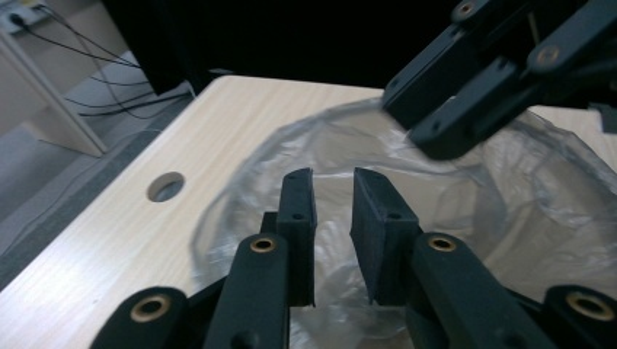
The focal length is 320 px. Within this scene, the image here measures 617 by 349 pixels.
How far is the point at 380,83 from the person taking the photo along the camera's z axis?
1172 mm

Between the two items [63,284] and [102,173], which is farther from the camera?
[102,173]

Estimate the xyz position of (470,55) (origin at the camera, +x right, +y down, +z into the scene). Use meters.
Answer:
(0.063, -0.046, 0.122)

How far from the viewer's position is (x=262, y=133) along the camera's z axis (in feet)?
1.440

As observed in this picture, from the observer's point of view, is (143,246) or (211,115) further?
(211,115)

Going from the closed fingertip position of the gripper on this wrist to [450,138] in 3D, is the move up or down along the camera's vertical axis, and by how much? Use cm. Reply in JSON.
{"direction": "up", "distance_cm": 2.0}

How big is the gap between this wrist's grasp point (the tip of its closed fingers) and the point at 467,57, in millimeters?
75

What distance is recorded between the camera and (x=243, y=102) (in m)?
0.499

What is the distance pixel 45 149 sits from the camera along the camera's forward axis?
172.7cm

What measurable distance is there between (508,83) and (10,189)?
6.880ft

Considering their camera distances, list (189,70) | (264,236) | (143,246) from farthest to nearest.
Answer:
1. (189,70)
2. (143,246)
3. (264,236)

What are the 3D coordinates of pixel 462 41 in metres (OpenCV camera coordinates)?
(0.058, -0.051, 0.119)

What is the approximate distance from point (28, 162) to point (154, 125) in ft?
2.289

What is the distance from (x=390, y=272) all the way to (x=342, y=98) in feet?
1.361

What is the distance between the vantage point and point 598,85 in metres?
0.089

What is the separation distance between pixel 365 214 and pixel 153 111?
6.429ft

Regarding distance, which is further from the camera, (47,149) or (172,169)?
(47,149)

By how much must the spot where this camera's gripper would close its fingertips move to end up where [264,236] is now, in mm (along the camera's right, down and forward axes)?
(-19, 6, -43)

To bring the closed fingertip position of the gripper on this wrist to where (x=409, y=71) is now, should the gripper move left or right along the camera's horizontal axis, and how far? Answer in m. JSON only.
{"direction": "right", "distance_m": 0.032}

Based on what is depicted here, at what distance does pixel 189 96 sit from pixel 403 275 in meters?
1.950

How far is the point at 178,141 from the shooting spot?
460 millimetres

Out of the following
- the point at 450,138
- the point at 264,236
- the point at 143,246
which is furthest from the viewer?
the point at 143,246

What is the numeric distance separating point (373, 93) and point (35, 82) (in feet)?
4.774

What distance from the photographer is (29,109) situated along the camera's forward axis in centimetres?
129.6

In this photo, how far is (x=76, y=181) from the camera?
1.505 meters

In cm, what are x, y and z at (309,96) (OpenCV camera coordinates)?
(0.1, -11.9, 47.9)

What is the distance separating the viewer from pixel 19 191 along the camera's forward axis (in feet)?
4.998
